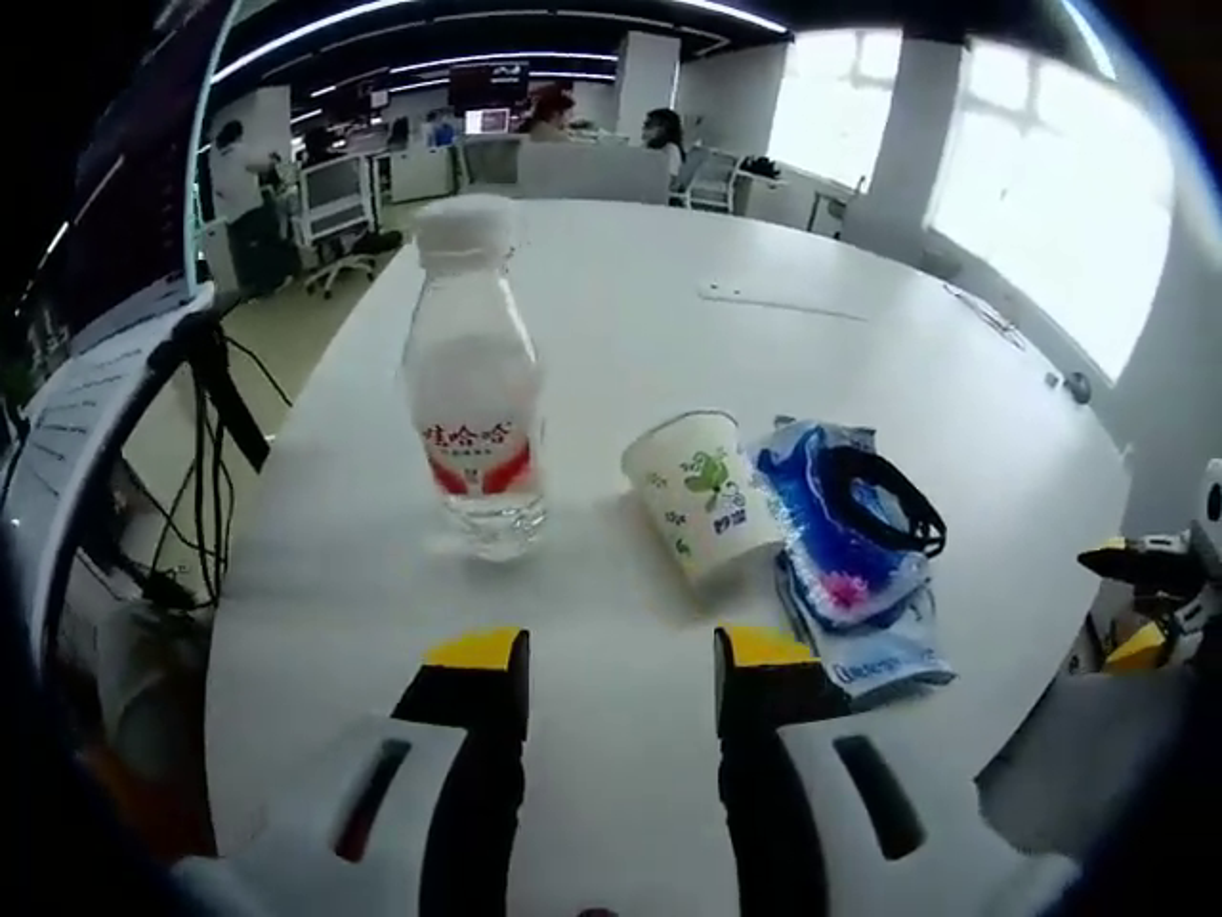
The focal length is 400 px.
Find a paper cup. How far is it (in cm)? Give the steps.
Location: (703, 491)
Opposite edges: (650, 522), (752, 468)
Size in pixels = √((752 − 650)² + (522 − 468)²) = 115 px
True size ≈ 6.0 cm
Depth = focal length × true size ÷ size in pixels = 400 × 6.0 ÷ 115 = 20.9 cm
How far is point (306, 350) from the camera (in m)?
1.663
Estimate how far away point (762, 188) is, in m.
2.660
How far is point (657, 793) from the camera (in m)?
0.136
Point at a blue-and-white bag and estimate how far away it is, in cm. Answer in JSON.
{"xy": [850, 554], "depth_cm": 21.0}
